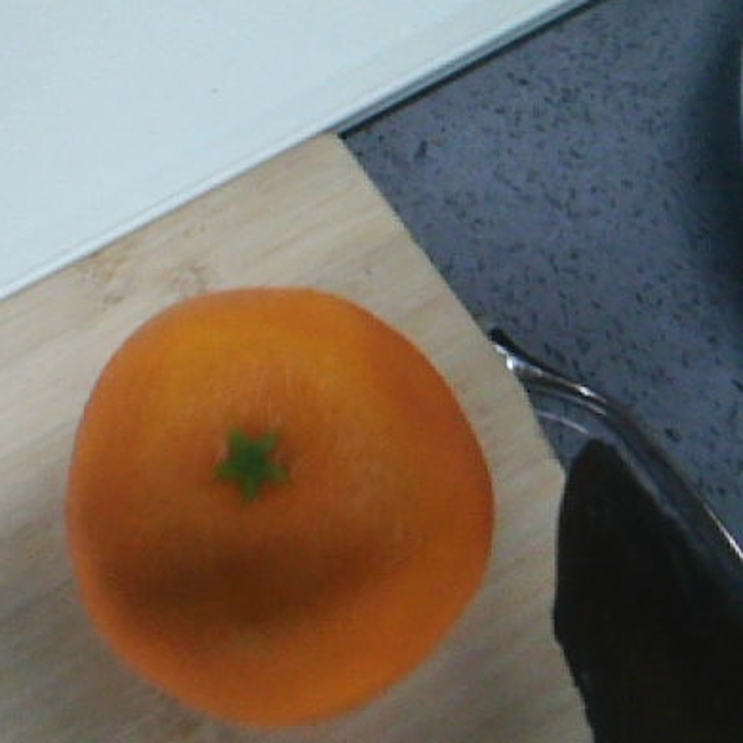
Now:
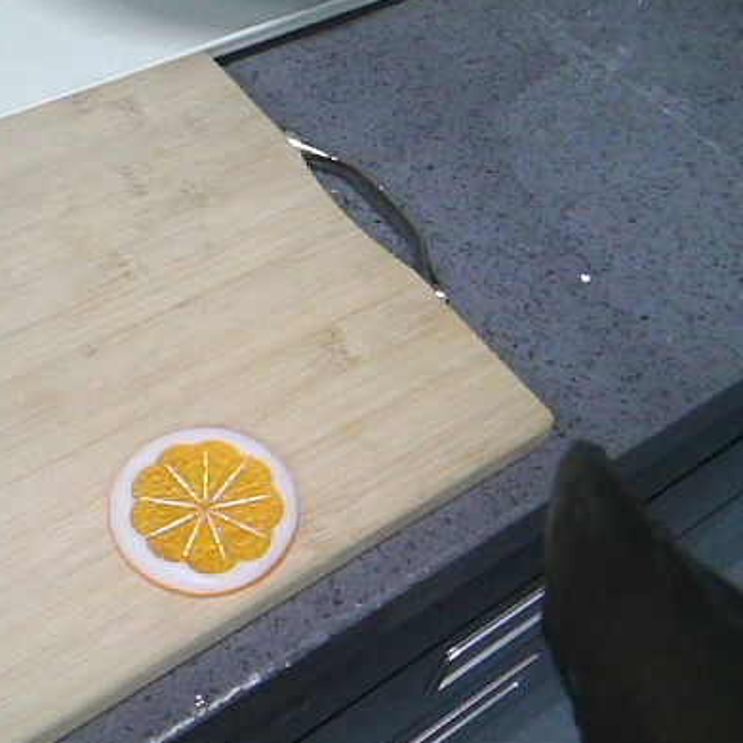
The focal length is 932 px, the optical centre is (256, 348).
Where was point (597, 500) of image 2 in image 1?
on the gripper
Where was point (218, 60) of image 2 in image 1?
[352, 119]
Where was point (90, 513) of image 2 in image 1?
out of view
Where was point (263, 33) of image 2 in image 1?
[441, 75]
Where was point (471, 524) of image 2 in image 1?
out of view
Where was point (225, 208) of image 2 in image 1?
hidden
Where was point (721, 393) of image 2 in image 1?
out of view
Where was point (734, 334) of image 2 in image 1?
out of view
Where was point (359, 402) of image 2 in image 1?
out of view
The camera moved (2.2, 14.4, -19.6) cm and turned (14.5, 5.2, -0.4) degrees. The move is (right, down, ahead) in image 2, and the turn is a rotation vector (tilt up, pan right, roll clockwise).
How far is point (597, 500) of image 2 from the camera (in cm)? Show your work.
Match in image 1: it moves with the camera, so can't triangulate
Estimated depth ≈ 9.8 cm
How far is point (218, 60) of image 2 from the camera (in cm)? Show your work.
Match in image 1: (352, 119)
Lens distortion: small
Corrected for the turn = (352, 119) rotated by (-14.5, -5.2, 0.4) degrees = (266, 360)
Shift in y = 360 - 60 = 300 px
Pixels from centre = 360 - 348 = 12 px
Depth = (focal length · move down - pixels from centre · move ahead) / shift = (932 · 14.4 - 12 · (-19.6)) / 300 = (13420.8 - (-235.2)) / 300 = 13656 / 300 = 45.5 cm
